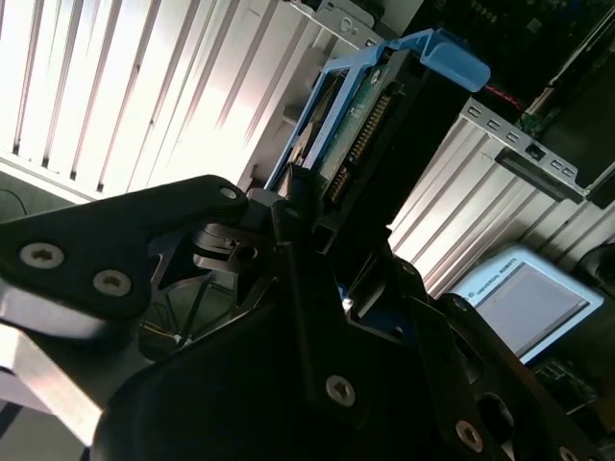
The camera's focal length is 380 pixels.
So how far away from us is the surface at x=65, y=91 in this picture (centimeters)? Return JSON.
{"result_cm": 49.2}
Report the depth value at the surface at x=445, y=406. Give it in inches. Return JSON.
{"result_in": 2.8}
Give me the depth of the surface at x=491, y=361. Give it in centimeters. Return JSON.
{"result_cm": 10.0}
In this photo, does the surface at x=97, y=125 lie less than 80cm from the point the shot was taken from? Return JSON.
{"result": true}
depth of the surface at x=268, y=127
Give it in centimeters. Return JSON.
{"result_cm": 51.0}
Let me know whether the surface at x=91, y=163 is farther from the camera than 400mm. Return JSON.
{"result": true}
